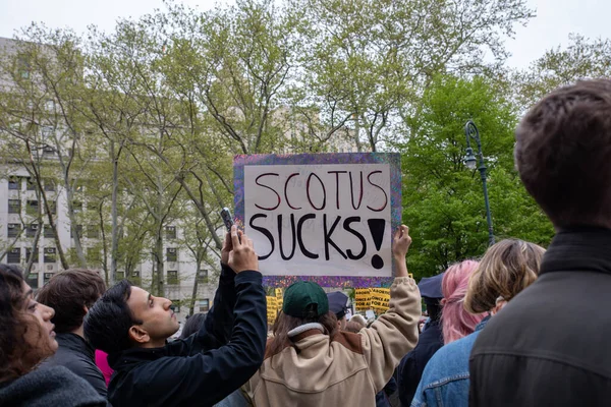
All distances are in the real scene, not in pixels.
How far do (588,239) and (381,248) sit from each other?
212 cm

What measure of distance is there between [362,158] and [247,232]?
0.74m

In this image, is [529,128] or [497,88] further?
[497,88]

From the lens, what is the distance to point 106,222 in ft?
122

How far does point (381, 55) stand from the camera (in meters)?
24.0

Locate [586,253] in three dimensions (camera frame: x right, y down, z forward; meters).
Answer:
(0.55, 0.10, 1.26)

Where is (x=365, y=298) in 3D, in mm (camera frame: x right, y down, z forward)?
(764, 1221, 8242)

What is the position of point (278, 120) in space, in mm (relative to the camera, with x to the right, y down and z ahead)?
(-966, -2972, 23016)

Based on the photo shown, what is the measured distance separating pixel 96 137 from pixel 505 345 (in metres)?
28.2

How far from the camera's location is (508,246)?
98.1 inches

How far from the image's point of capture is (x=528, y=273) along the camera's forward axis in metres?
2.39

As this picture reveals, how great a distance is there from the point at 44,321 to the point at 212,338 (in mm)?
1087

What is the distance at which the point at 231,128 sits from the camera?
2012 centimetres

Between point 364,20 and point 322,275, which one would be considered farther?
point 364,20

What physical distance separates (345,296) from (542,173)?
3.36 meters

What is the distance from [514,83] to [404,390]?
27.9 metres

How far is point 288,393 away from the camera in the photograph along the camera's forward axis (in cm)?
289

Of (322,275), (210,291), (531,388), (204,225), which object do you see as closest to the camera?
(531,388)

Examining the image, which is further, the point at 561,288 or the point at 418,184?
the point at 418,184

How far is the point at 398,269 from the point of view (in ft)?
10.8

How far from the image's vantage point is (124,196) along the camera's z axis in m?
38.4

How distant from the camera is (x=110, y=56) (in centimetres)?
2136

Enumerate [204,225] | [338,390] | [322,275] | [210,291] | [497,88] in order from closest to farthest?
[338,390], [322,275], [497,88], [204,225], [210,291]
